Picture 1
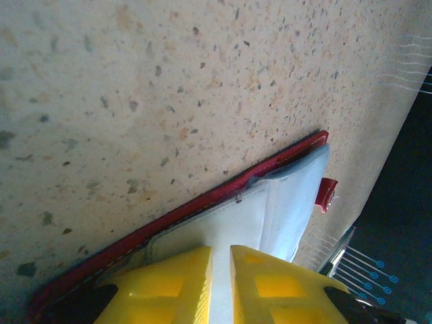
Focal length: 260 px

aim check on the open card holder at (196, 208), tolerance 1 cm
no
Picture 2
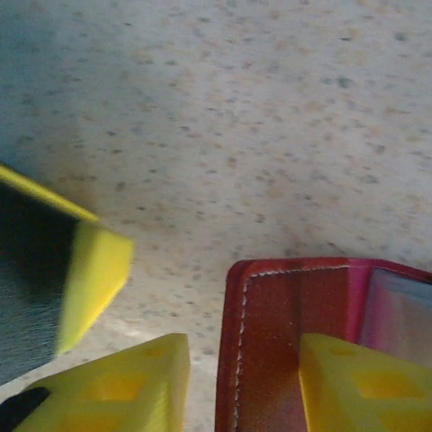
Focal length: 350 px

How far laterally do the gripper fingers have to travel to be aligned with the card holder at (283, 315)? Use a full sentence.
Measured left/right from the fingertips, the card holder at (283, 315) sits 1.2 cm right.
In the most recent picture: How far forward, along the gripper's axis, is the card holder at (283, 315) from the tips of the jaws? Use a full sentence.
Only counting the approach direction, the card holder at (283, 315) is forward of the fingertip plane by 1.2 cm.
